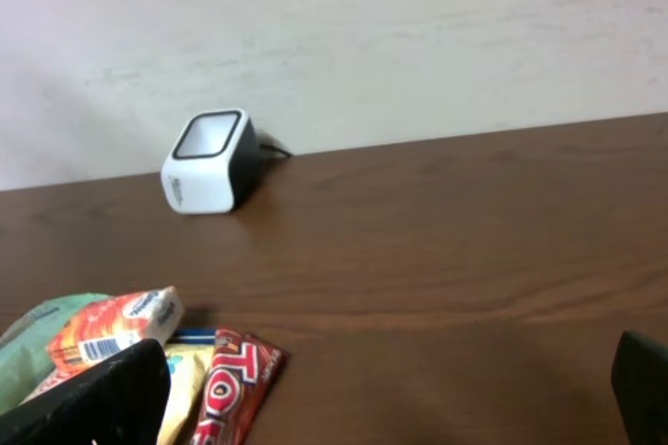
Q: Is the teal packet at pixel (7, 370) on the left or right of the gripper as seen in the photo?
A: Left.
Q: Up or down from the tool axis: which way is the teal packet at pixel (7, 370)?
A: Down.
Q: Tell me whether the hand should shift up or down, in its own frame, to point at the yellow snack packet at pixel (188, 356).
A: Down.
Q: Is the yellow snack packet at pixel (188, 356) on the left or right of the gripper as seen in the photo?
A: Left.
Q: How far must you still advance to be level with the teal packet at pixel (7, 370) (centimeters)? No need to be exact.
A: 15 cm.
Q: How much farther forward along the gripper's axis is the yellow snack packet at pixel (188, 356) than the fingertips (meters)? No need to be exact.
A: 0.15 m.
